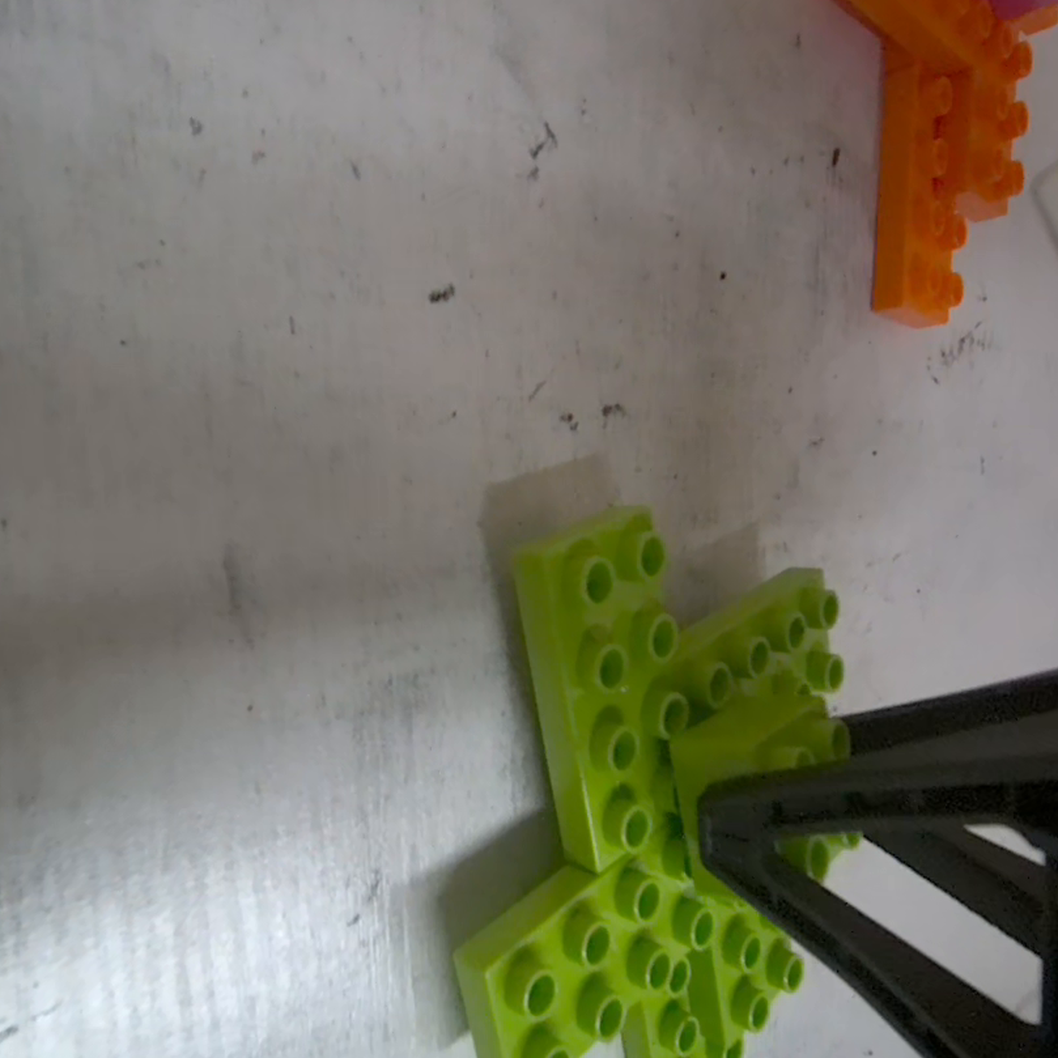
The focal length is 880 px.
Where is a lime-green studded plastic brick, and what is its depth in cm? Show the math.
Position in the image: (600, 631)
Endpoints: (583, 524), (637, 856)
Apparent size = sqrt((637 - 583)^2 + (856 - 524)^2) = 336 px
Physical size ≈ 6.4 cm
Depth = focal length * physical size / apparent size = 880 * 6.4 / 336 = 16.8 cm
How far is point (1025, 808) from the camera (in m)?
0.135
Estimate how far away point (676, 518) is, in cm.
20.9
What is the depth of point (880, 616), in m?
0.282
